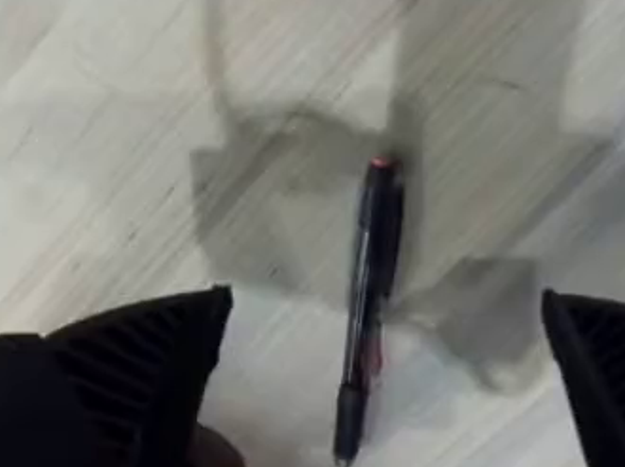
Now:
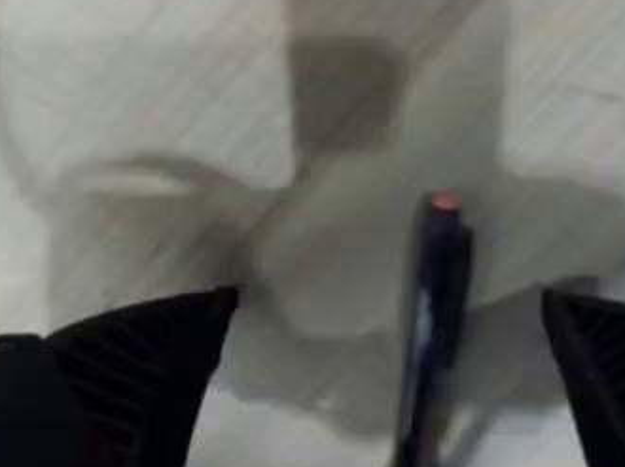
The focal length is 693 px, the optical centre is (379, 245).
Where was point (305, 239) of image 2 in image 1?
[280, 188]
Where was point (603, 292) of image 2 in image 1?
[514, 242]
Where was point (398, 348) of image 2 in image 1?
[348, 275]
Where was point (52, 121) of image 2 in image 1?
[99, 92]
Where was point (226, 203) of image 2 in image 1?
[221, 158]
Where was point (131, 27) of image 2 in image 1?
[157, 25]
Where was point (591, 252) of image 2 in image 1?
[503, 209]
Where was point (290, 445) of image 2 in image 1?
[267, 358]
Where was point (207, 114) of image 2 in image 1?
[209, 90]
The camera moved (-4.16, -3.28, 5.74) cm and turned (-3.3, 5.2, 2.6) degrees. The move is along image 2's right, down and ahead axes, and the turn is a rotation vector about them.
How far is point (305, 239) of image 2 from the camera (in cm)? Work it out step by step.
Same point in image 1: (280, 188)
Lens distortion: small
With the camera's turn undone = (280, 188) rotated by (3.3, -5.2, -2.6) degrees = (210, 152)
Shift in x = 210 − 305 = -95 px
Pixels from centre = 210 − 379 = -169 px
Depth = (focal length × move right − pixels from centre × move ahead) ÷ shift = (693 × (-4.16) − (-169) × 5.74) ÷ (-95) = (-2882.88 − (-970.06)) ÷ (-95) = -1912.82 ÷ (-95) = 20.1 cm
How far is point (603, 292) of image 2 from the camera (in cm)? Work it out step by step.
Same point in image 1: (514, 242)
Lens distortion: small
With the camera's turn undone = (514, 242) rotated by (3.3, -5.2, -2.6) degrees = (449, 198)
Shift in x = 449 − 603 = -154 px
Pixels from centre = 449 − 379 = 70 px
Depth = (focal length × move right − pixels from centre × move ahead) ÷ shift = (693 × (-4.16) − 70 × 5.74) ÷ (-154) = (-2882.88 − 401.8) ÷ (-154) = -3284.68 ÷ (-154) = 21.3 cm
